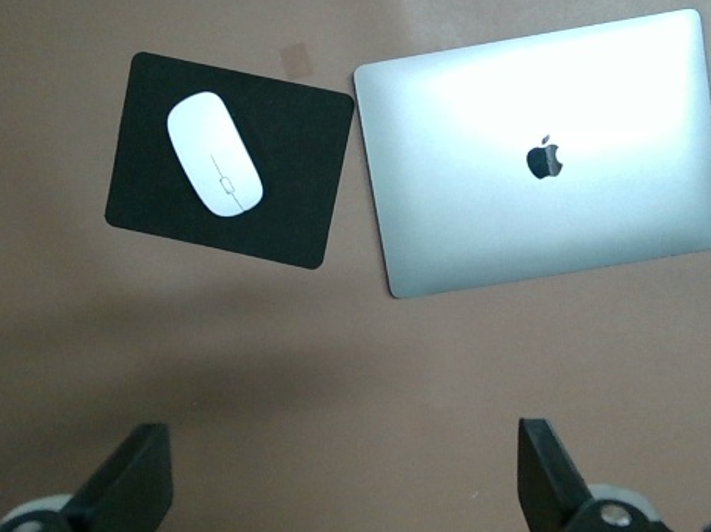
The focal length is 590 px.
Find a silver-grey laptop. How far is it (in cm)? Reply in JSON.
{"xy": [548, 154], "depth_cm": 52.1}
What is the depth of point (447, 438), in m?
0.555
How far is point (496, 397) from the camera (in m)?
0.549
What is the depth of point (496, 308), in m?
0.541
